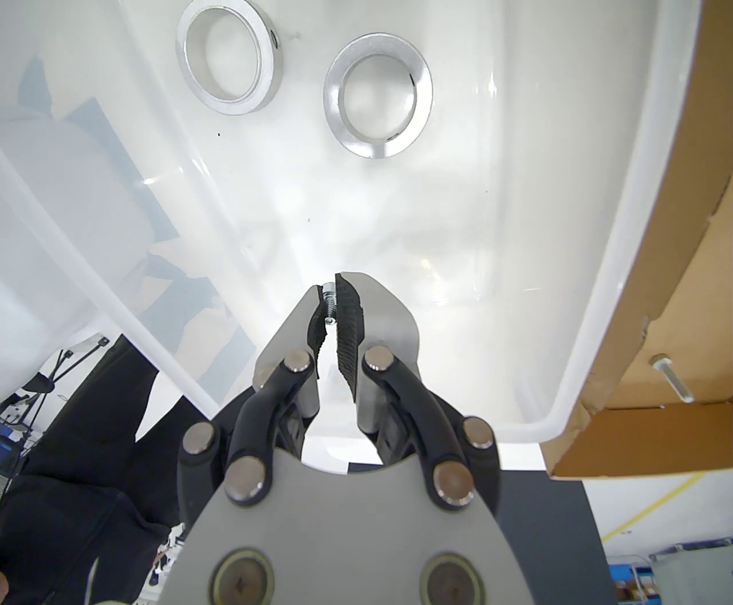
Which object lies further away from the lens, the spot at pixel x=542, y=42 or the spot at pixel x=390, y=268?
The spot at pixel x=390, y=268
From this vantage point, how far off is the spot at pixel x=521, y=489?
764mm
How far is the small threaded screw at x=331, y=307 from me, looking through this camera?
128mm
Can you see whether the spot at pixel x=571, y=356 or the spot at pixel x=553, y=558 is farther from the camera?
The spot at pixel x=553, y=558
